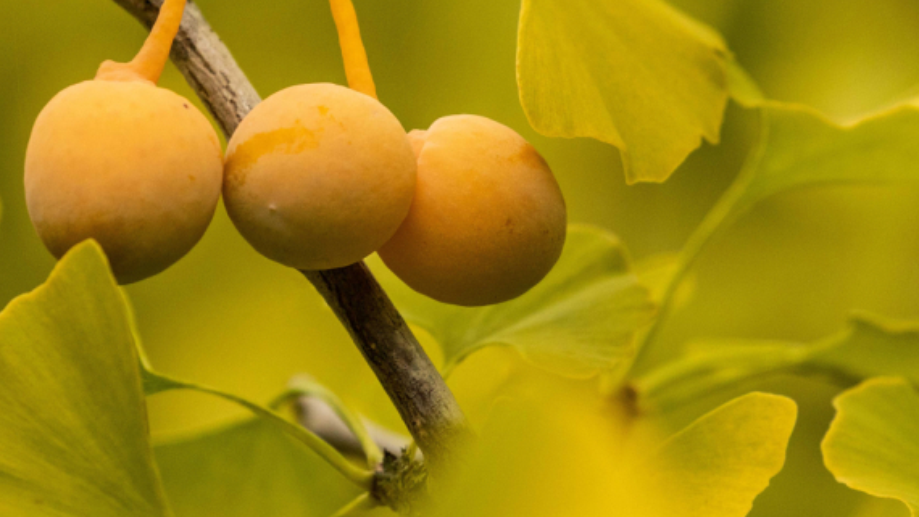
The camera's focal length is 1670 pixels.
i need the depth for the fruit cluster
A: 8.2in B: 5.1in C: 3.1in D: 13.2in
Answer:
A: 8.2in
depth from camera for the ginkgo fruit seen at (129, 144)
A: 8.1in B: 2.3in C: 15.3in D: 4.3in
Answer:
A: 8.1in
